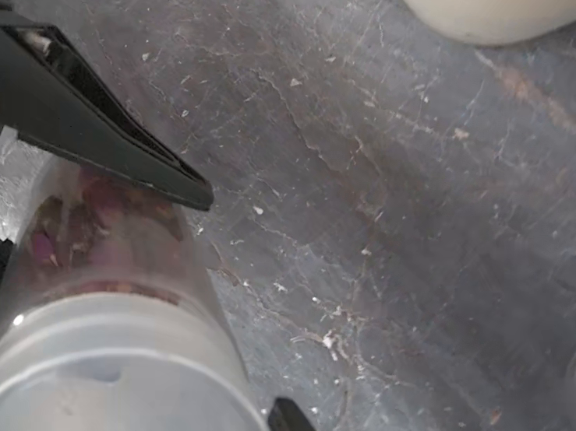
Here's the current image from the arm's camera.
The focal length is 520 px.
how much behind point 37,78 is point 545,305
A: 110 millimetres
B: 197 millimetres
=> B
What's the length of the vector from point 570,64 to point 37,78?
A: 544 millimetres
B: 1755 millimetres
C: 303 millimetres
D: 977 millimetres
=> C
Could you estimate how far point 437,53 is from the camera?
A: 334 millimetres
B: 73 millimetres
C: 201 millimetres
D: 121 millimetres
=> A
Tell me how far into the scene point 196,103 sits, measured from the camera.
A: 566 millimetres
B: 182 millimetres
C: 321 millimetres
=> C
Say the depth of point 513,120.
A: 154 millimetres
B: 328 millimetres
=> B
